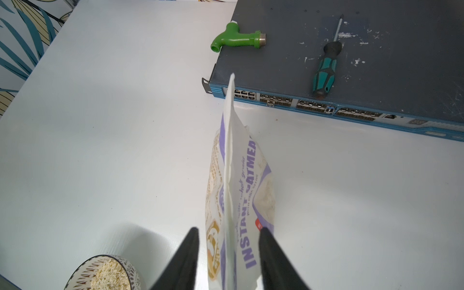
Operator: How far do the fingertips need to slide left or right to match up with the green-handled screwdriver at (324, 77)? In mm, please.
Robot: 144 mm right or so.
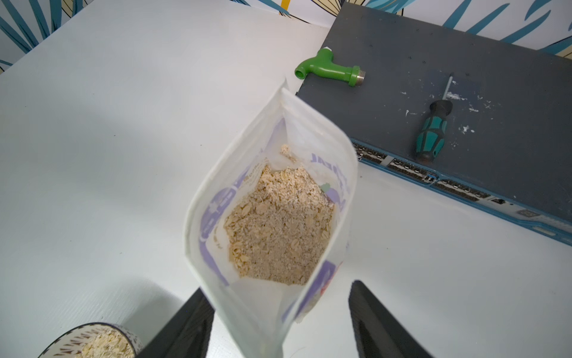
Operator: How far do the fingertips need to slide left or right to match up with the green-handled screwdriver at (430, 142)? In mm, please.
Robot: 184 mm right or so.
